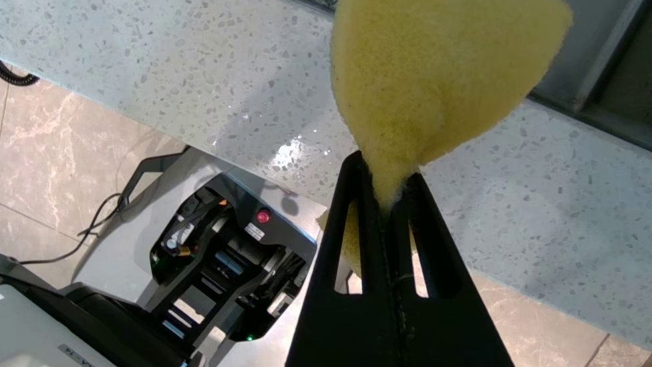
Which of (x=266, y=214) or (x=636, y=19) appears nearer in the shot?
(x=636, y=19)

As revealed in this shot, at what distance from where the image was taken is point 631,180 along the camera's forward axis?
22.7 centimetres

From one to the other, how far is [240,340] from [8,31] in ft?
3.080

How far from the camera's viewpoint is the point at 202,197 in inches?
39.97

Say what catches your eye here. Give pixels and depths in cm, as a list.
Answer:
- soft yellow sponge [436,55]: 10.5 cm

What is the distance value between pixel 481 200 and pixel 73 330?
0.356m

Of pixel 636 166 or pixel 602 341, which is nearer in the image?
pixel 636 166

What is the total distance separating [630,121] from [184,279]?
86.2 cm

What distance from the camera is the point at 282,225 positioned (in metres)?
0.967

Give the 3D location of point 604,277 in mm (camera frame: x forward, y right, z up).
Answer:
(241, 160, -54)

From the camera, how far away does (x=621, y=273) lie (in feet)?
0.784

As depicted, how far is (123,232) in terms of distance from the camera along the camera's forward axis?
3.448 feet

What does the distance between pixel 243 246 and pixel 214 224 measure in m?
0.085

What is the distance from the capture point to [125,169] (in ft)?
4.254

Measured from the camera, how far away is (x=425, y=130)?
110 mm

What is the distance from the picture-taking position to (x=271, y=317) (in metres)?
1.070

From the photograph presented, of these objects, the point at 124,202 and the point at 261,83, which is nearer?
the point at 261,83

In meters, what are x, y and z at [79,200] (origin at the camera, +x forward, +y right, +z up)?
(1.357, -0.764, -0.052)
